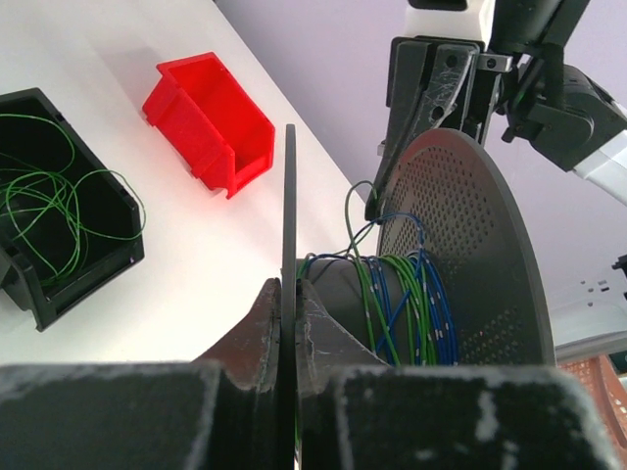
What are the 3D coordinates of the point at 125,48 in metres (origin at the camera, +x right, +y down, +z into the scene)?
(-0.271, -0.269, 0.592)

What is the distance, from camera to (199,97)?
622mm

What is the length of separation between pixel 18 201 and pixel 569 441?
1.518ft

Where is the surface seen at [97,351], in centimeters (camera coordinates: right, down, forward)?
(-20.4, 10.9, 38.5)

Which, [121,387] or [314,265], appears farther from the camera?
[314,265]

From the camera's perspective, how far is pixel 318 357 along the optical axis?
0.079m

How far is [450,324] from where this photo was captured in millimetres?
159

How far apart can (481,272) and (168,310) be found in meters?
0.386

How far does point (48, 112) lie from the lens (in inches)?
14.62

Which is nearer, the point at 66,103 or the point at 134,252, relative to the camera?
the point at 134,252

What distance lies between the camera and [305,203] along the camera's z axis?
72.6cm

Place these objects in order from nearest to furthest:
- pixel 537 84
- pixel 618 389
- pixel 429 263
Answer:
pixel 429 263 → pixel 537 84 → pixel 618 389

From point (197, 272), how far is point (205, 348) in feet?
0.300

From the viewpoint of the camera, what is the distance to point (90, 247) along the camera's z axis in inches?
15.98

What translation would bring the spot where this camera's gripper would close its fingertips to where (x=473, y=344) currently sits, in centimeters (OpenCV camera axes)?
(6.2, 1.8, -0.6)

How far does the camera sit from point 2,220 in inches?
14.29

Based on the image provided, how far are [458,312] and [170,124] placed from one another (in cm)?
49.4

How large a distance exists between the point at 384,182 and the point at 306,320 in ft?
0.651

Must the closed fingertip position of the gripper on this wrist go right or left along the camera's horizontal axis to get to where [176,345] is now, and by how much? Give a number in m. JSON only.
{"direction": "left", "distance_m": 0.138}

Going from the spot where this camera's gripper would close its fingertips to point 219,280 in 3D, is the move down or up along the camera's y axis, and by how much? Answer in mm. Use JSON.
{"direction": "down", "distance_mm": 39}

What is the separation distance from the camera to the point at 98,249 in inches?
16.04

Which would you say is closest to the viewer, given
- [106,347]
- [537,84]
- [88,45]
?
[537,84]

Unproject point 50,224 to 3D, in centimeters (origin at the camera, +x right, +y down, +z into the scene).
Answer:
(-25.3, -1.0, 39.0)

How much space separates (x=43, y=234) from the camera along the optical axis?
385 millimetres

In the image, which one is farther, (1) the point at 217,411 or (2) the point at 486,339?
(2) the point at 486,339

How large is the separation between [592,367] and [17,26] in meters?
1.102

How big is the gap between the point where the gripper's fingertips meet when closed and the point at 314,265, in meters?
0.042
